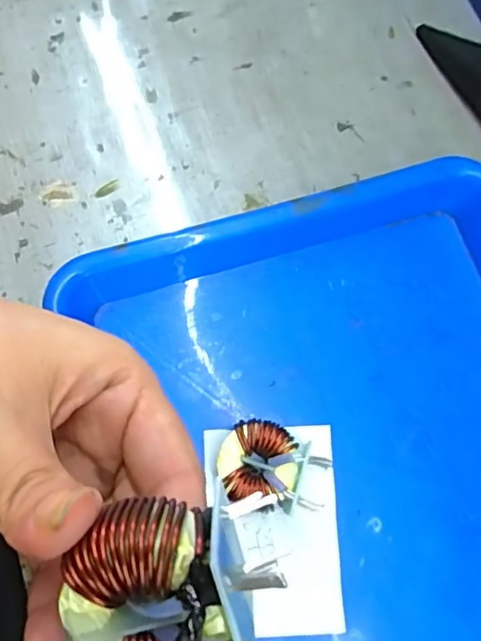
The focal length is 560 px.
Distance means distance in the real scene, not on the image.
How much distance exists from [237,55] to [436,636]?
33.7 cm

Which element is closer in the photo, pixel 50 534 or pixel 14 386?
pixel 50 534

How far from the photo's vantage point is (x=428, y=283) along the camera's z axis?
1.035ft

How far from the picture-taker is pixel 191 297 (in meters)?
0.299

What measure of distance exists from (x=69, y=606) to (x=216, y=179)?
0.822 ft

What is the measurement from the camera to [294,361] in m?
0.297

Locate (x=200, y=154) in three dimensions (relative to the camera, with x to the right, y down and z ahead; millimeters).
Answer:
(-24, -98, 328)

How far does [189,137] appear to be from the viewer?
330mm

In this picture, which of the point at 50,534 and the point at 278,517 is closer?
the point at 50,534

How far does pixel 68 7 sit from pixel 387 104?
0.688 feet

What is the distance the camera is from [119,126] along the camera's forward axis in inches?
12.86

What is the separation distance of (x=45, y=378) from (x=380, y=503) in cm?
19.2

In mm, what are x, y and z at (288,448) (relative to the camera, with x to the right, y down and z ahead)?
(22, 60, 263)

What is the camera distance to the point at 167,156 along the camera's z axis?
0.324 meters

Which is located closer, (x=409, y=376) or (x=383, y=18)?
(x=409, y=376)

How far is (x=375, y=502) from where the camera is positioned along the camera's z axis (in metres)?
0.283

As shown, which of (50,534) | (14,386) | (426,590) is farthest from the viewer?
(426,590)

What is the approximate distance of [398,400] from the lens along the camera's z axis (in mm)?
297

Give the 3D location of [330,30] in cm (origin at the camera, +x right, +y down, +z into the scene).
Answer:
(5.7, -18.7, 36.0)

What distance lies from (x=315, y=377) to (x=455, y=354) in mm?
77

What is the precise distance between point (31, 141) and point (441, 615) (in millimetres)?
330

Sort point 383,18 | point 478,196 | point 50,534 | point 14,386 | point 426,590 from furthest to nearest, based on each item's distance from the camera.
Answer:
point 383,18 → point 478,196 → point 426,590 → point 14,386 → point 50,534

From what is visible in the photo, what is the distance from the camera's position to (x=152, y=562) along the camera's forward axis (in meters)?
0.116
